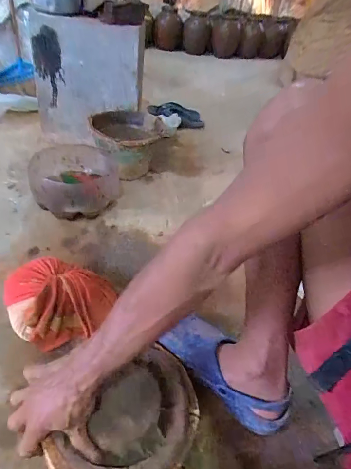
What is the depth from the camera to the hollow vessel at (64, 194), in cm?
96.6
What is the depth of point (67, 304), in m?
0.59
